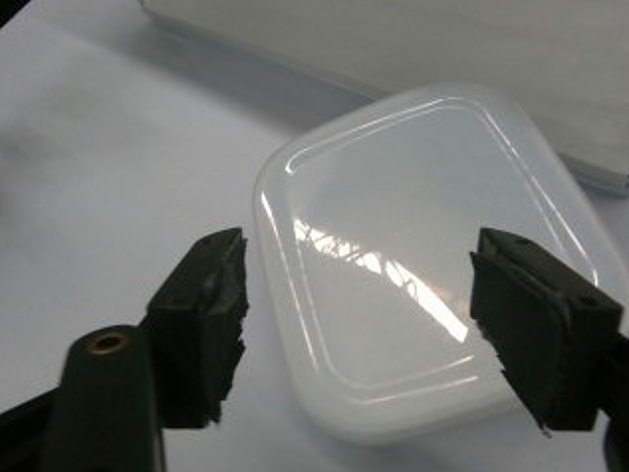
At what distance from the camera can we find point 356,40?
0.928 feet

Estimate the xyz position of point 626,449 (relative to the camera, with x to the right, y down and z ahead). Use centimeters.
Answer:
(4.7, 3.2, 6.3)

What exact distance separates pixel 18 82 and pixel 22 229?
0.594ft

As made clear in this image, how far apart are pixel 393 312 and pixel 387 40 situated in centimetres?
19.8

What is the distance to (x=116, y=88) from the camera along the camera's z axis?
36.3 centimetres

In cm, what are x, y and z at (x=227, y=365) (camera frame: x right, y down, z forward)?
(-1.7, 2.5, 8.2)

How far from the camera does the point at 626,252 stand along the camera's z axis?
0.628 ft

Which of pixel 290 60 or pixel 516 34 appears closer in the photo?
pixel 516 34

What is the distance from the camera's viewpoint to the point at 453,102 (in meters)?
0.173

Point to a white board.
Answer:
(499, 58)

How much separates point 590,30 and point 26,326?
0.377m

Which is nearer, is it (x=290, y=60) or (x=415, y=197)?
(x=415, y=197)

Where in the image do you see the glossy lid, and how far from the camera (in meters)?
(417,244), 0.154 meters

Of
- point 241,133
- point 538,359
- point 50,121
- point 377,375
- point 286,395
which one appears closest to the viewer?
point 538,359

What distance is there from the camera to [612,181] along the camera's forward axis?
0.195 meters

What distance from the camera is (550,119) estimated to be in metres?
0.213

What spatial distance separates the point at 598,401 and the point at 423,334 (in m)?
0.071

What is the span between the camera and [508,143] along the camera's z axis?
0.521ft

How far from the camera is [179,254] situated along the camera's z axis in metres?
0.267
